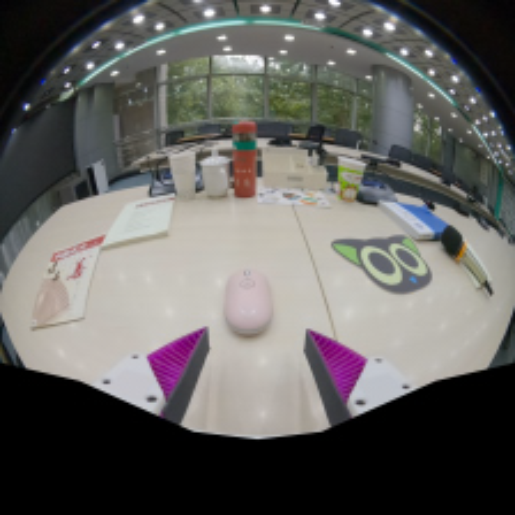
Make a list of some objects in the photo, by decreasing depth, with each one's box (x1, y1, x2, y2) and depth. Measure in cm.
- beige box: [262, 147, 326, 189], 63.9 cm
- colorful sticker sheet: [258, 186, 331, 207], 56.9 cm
- white lidded mug: [200, 149, 230, 198], 49.4 cm
- white cup: [168, 152, 195, 200], 49.0 cm
- red bottle: [232, 122, 258, 198], 48.3 cm
- blue and white book: [379, 202, 448, 239], 45.0 cm
- cat face mouse pad: [331, 235, 432, 294], 33.0 cm
- pink computer mouse: [225, 269, 271, 336], 24.5 cm

